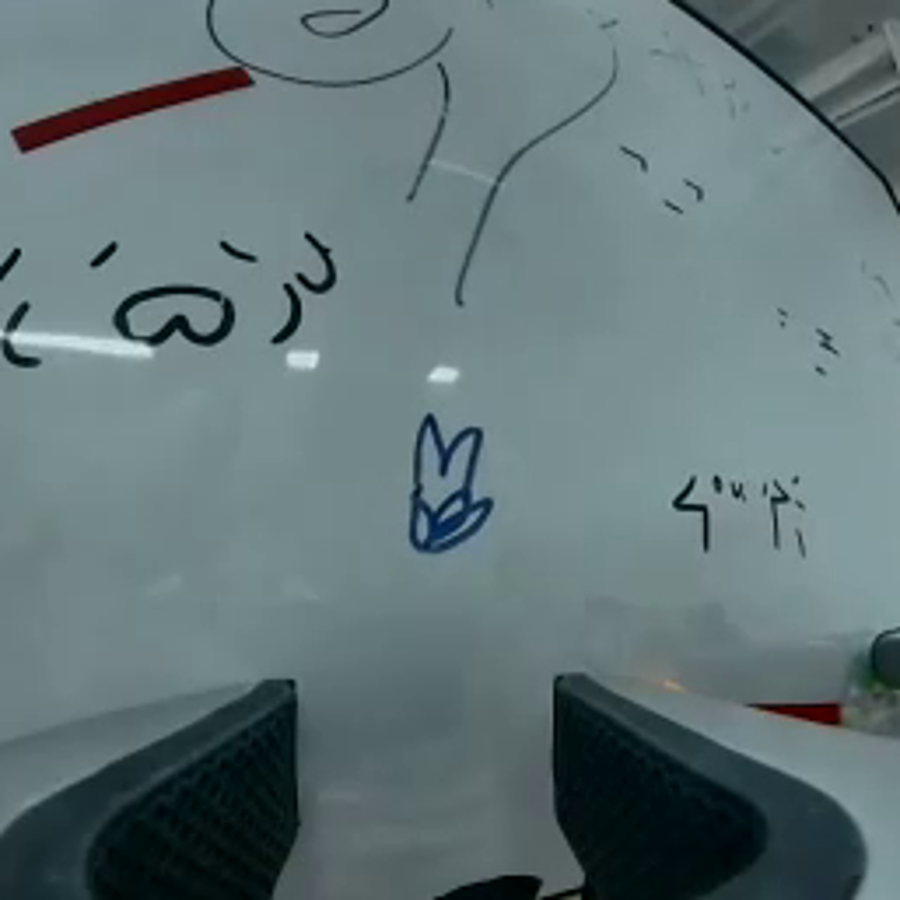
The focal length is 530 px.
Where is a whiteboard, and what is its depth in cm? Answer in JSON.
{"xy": [313, 274], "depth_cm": 14.5}
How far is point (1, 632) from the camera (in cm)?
8.8
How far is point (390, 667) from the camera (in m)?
0.118
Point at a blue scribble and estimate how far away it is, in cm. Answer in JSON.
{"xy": [442, 474], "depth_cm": 14.1}
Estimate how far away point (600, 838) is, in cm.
9.1
